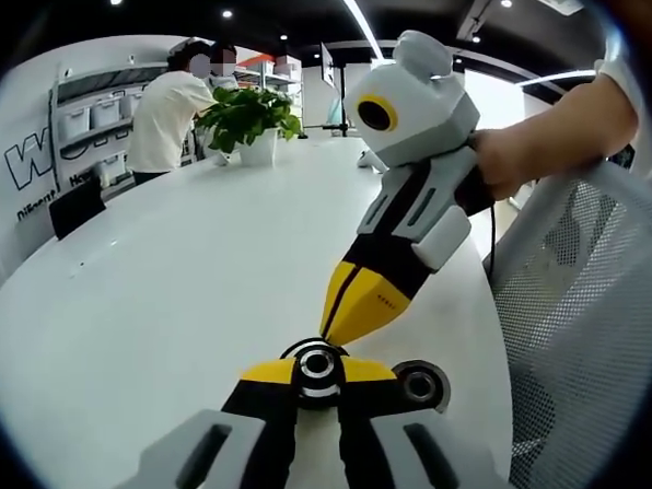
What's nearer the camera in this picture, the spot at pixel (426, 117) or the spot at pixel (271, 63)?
Going with the spot at pixel (426, 117).

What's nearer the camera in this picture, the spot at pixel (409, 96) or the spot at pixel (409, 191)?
Going with the spot at pixel (409, 96).

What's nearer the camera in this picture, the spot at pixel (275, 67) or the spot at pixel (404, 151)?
Going with the spot at pixel (404, 151).

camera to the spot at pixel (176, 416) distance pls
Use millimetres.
Somewhere near 94 millimeters.

